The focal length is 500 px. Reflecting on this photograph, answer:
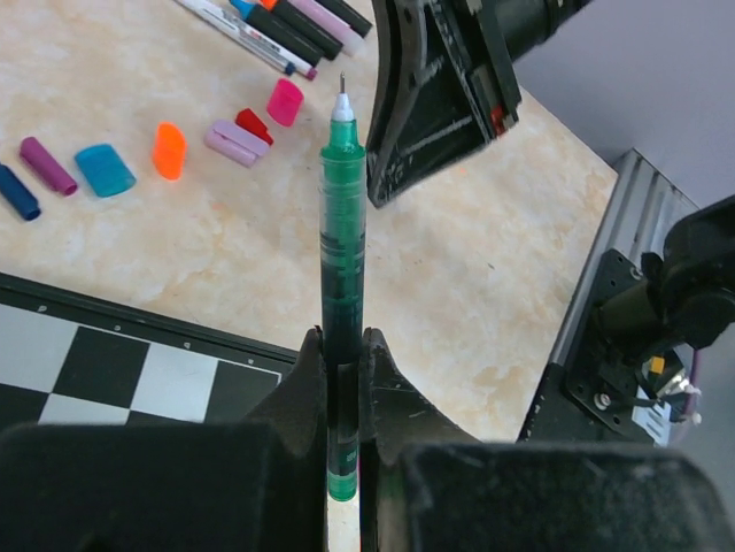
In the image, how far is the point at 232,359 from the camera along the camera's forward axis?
269 mm

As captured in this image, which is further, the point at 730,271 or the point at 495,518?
the point at 730,271

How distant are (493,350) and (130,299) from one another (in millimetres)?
275

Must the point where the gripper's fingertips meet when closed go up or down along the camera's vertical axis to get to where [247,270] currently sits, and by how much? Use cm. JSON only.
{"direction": "up", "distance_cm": 2.3}

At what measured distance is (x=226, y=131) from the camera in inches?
14.27

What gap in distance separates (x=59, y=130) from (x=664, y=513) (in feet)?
1.261

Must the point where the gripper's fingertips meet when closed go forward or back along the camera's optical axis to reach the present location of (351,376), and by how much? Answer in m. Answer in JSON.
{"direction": "back", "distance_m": 0.027}

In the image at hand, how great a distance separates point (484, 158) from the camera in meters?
0.518

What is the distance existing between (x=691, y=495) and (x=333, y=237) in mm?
79

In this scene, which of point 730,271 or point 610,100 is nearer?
point 730,271

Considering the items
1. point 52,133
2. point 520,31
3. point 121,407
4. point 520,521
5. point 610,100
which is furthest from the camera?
point 610,100

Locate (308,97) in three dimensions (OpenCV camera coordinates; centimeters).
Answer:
(-5.3, -16.0, 44.3)

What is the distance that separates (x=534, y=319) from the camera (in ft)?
1.461

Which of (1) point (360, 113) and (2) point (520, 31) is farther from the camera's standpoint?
(1) point (360, 113)

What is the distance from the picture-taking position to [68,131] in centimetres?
32.5

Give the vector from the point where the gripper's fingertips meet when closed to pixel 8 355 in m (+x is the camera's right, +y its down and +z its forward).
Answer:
(-0.160, 0.018, 0.072)

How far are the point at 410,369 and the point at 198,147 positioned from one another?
22.8 centimetres

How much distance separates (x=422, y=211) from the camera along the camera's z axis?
1.454 feet

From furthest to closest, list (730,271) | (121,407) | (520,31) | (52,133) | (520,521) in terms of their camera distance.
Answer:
1. (730,271)
2. (52,133)
3. (520,31)
4. (121,407)
5. (520,521)

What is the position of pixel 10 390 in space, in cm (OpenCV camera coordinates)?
(-16.1, 5.2, 21.6)

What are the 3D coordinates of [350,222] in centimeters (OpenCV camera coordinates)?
(-0.3, -1.1, 10.1)

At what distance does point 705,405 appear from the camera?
49.3 centimetres

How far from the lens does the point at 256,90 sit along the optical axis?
0.419 meters

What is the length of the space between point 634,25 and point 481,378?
0.476m

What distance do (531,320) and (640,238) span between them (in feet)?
0.765

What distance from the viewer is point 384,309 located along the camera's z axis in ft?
1.238

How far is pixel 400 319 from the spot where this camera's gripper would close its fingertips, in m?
0.233
